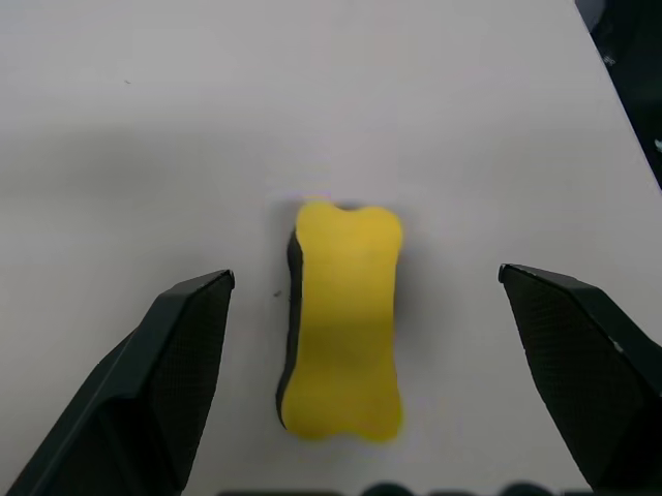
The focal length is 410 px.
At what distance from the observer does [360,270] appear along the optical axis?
131 mm

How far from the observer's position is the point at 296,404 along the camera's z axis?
11.7cm

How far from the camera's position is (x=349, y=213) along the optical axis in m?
0.14

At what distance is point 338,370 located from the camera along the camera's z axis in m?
0.12

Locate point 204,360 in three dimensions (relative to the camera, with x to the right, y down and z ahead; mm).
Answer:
(-24, 24, 82)

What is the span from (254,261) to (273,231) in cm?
1.3

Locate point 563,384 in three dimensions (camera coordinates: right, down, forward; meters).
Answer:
(0.047, 0.028, 0.079)

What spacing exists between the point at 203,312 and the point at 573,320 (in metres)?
0.07

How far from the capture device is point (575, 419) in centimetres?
7.5

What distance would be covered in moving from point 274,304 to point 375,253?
0.04 metres

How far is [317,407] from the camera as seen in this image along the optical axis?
117 millimetres

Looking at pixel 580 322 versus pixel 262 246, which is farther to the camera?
pixel 262 246

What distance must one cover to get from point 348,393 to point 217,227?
7.4cm

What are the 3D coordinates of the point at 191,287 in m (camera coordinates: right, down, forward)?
(-0.027, 0.009, 0.084)

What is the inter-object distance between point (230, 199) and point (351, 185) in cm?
4.7

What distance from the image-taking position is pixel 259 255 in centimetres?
14.8

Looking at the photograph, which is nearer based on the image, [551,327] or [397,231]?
[551,327]

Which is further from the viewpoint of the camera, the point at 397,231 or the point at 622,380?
the point at 397,231

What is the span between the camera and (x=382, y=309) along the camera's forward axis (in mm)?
128

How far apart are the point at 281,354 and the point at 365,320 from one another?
3.2 centimetres

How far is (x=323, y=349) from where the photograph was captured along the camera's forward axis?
4.82 inches
